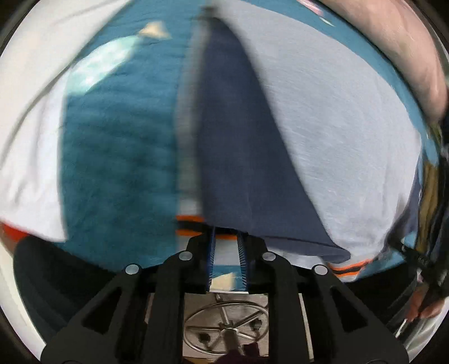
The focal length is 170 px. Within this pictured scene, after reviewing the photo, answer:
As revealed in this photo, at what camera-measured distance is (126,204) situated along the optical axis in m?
0.110

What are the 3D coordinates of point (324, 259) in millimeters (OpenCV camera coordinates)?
(96, 76, 133)

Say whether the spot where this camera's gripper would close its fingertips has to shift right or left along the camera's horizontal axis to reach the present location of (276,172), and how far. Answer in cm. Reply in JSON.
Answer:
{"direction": "right", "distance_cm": 4.0}

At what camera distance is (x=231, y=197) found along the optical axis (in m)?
0.121

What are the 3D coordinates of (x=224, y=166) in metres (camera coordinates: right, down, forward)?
(0.000, -0.009, 0.120)

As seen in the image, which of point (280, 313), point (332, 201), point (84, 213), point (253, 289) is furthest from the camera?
point (332, 201)

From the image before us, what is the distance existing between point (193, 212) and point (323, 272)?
3.52 inches

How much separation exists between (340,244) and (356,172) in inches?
3.02

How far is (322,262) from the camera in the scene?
0.437 ft

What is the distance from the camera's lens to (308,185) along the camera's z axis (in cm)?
13.3

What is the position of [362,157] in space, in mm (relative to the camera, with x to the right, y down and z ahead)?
(153, -25, 145)

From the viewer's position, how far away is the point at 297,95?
13.2cm

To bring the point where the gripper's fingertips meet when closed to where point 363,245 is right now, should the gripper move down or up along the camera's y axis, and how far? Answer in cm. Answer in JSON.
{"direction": "down", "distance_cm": 4.1}

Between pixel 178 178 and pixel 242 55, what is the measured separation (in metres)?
0.121

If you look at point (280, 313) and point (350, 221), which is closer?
point (280, 313)

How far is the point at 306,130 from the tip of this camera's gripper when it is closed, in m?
0.105

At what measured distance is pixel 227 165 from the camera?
12.0 cm

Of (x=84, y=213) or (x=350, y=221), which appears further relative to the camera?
(x=350, y=221)

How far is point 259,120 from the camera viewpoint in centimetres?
12.6

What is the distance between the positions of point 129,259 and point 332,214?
178mm

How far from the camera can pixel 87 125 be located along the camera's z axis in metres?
0.102

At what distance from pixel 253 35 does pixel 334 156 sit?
0.143 meters

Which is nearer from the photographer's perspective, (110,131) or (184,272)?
(184,272)

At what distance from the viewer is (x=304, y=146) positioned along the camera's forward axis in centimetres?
13.2

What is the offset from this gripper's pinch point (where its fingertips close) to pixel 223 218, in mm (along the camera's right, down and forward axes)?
(-1, -8, -12)

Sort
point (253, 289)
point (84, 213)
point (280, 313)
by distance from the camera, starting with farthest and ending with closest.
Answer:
1. point (84, 213)
2. point (253, 289)
3. point (280, 313)

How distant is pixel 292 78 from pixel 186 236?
0.162m
